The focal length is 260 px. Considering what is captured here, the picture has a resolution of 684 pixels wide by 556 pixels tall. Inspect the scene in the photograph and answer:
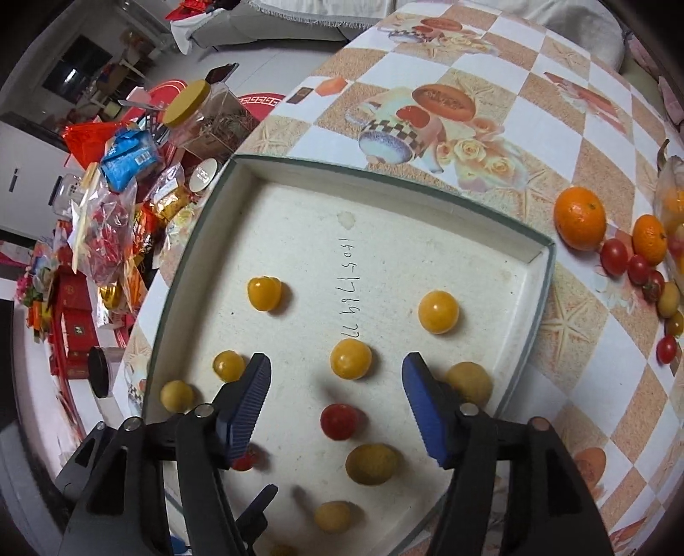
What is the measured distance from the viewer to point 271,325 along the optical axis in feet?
0.54

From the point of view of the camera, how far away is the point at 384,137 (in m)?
0.16

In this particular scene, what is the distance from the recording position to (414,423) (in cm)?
12.9

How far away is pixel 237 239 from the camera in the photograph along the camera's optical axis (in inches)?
7.26

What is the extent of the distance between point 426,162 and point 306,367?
0.15 meters

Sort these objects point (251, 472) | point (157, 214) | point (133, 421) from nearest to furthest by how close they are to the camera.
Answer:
point (133, 421), point (251, 472), point (157, 214)

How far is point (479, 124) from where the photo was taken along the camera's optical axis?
143mm

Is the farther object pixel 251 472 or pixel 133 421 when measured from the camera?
pixel 251 472

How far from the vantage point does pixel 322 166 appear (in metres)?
0.14

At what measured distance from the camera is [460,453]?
59 mm

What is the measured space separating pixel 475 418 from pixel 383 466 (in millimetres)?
67

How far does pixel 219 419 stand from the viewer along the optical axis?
0.231 feet

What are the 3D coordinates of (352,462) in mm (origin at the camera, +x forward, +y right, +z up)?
(117, 9, -90)

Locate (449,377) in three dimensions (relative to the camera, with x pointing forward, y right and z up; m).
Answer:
(0.121, 0.058, -0.044)

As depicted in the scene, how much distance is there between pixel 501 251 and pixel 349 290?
0.09m

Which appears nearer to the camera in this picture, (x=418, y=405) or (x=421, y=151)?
(x=418, y=405)

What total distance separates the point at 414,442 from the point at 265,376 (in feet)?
0.30
